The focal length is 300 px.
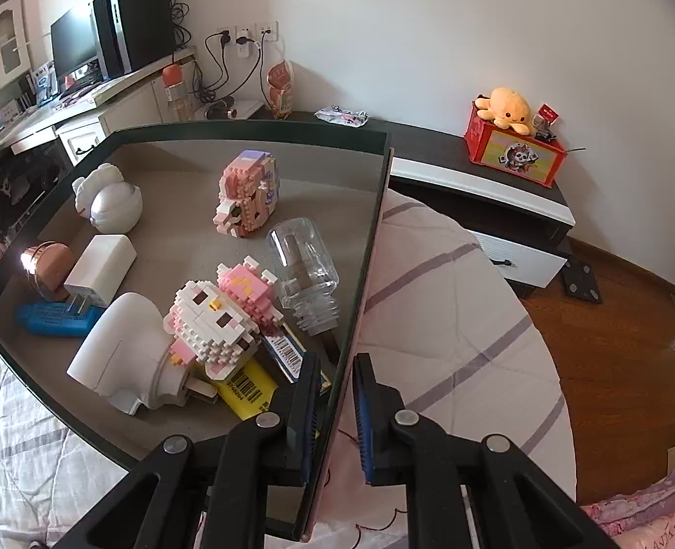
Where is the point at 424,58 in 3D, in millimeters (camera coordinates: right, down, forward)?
(304, -755, 823)

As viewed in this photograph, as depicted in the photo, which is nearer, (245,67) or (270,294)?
(270,294)

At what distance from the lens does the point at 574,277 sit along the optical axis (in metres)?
1.111

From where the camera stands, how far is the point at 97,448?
7.4cm

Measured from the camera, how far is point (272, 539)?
97 millimetres

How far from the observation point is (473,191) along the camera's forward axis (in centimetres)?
79.4

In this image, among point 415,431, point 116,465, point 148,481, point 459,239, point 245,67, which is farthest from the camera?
point 245,67

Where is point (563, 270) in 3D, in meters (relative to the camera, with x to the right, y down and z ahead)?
(1.068, -0.033, 1.134)

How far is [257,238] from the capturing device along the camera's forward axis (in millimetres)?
205

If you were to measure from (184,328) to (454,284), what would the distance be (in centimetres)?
15.9

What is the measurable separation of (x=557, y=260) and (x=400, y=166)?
657mm

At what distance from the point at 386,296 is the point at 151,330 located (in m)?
0.132

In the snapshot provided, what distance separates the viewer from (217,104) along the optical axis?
972 mm

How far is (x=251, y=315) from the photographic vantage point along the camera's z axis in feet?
0.428

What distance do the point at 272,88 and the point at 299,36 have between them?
0.233 metres

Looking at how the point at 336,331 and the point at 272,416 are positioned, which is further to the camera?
the point at 336,331

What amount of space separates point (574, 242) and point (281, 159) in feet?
5.288

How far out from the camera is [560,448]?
0.392 feet

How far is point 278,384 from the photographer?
138mm

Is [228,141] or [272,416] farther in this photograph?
[228,141]

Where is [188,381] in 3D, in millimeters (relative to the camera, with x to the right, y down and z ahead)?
(-69, 49, 122)

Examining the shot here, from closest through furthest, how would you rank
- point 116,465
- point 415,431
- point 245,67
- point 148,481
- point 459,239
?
point 148,481
point 415,431
point 116,465
point 459,239
point 245,67

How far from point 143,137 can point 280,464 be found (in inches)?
12.05
